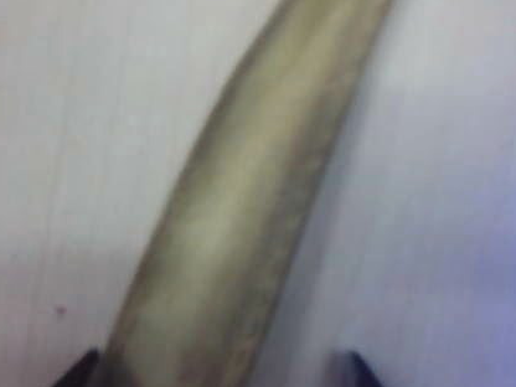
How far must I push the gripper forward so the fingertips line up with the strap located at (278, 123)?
~2.2 centimeters.
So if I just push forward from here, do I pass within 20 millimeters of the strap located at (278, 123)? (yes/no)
No.
